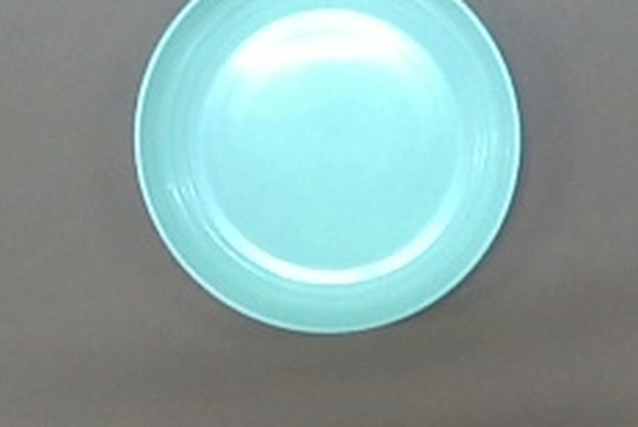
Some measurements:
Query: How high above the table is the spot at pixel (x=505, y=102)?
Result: 2.0 centimetres
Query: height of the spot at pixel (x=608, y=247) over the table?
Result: 0.0 centimetres
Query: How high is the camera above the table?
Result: 57.2 centimetres
